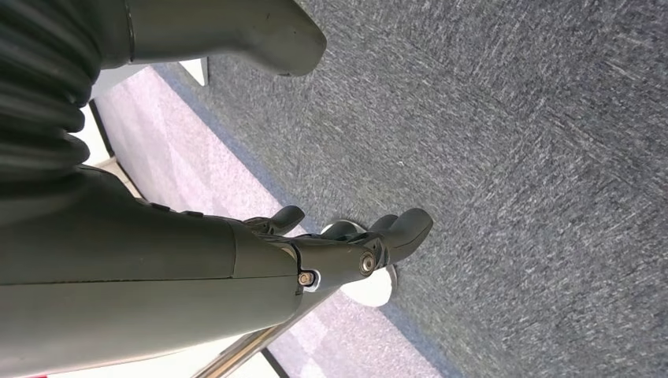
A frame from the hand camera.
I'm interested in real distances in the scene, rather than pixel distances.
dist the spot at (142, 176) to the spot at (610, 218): 3198 mm.
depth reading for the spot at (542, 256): 672 mm.
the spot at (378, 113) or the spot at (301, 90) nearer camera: The spot at (378, 113).
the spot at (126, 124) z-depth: 2512 mm.
